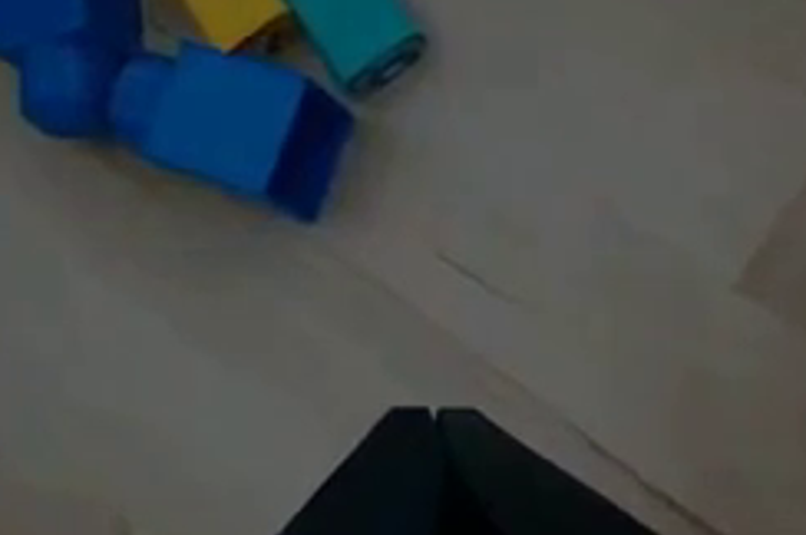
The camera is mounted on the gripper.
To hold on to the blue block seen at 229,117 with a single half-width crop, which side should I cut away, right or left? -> right
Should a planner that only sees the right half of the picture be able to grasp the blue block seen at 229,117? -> no
